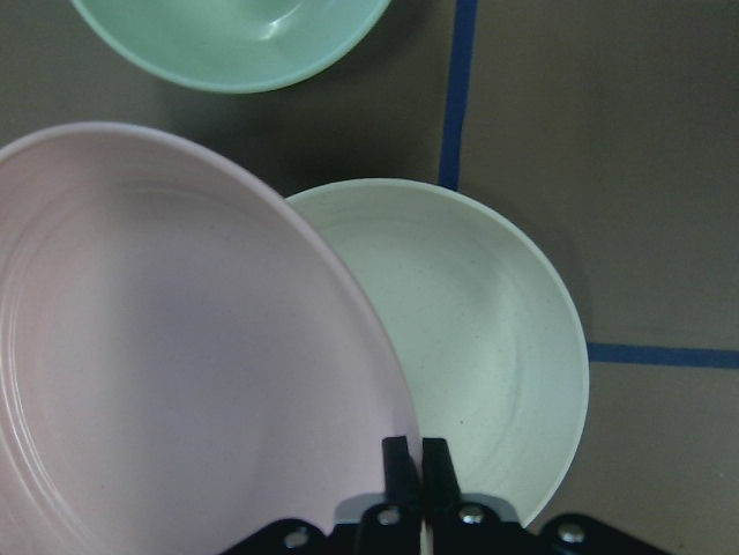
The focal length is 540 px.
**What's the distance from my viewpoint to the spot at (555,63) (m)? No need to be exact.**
Somewhere near 0.26 m.

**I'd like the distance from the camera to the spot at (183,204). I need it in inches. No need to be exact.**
Its depth is about 7 in.

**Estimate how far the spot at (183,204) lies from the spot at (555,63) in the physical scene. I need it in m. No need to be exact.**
Around 0.19 m, point to point.

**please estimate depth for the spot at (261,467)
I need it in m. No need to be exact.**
I'd say 0.18 m.

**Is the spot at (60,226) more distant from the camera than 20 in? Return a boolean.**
False

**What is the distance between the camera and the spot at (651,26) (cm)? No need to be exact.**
Somewhere near 26 cm.

